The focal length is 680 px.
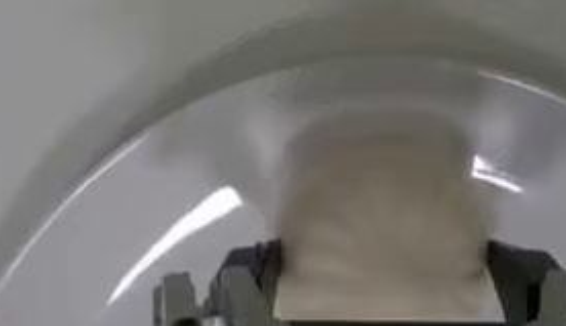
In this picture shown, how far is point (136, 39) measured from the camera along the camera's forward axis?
26.7cm

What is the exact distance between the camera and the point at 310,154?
252 mm

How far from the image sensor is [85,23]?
268 mm

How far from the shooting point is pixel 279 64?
0.267m

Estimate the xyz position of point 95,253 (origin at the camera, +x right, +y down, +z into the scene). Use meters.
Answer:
(-0.065, 0.031, 0.250)

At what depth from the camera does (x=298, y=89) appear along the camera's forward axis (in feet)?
0.804

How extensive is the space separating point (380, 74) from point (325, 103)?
2.3 centimetres

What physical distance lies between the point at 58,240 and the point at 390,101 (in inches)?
4.96

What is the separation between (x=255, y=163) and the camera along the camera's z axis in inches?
9.92

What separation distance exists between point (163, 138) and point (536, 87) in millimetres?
137

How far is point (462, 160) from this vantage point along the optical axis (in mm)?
253

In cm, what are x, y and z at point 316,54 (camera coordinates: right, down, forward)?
(1.4, -4.3, 26.7)

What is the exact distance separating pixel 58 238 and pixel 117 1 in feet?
0.302

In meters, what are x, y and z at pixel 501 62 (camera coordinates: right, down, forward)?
(0.089, -0.041, 0.266)

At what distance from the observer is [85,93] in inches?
10.55

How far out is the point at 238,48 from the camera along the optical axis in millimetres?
267
